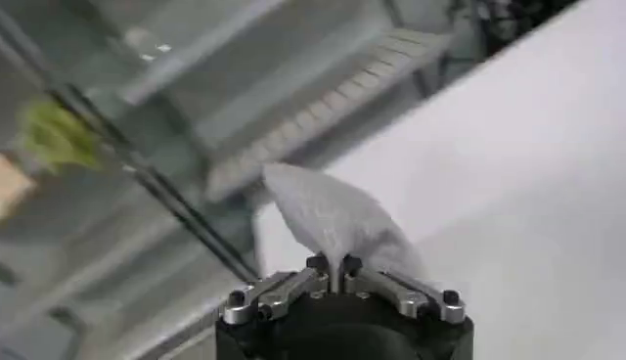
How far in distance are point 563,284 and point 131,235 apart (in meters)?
1.14

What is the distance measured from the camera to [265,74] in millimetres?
1244

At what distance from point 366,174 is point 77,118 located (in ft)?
2.18

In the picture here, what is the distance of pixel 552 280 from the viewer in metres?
0.31

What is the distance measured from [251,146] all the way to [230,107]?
0.24 meters

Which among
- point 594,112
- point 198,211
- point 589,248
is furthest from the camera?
point 198,211

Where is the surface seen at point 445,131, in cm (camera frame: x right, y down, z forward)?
(22.8, -9.1, 55.8)

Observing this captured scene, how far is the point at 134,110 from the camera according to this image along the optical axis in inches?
36.70

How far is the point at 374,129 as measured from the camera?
142.1 centimetres

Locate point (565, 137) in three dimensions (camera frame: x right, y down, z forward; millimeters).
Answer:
(333, -62, 423)

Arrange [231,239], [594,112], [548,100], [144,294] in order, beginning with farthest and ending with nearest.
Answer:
[144,294] → [231,239] → [548,100] → [594,112]

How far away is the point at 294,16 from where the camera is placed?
3.868 feet

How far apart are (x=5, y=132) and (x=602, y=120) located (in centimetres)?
155.4

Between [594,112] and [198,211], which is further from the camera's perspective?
[198,211]

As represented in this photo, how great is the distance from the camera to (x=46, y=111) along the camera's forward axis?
0.80m

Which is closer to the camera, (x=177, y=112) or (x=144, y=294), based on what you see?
(x=177, y=112)

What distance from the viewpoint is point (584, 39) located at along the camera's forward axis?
54.9 cm

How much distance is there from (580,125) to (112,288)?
1.71m

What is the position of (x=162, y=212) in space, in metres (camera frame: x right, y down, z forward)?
(-0.505, 0.095, 1.074)

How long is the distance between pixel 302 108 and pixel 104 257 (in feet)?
2.72

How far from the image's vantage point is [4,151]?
852mm

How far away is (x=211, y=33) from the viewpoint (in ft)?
2.69

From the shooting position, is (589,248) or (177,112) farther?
(177,112)
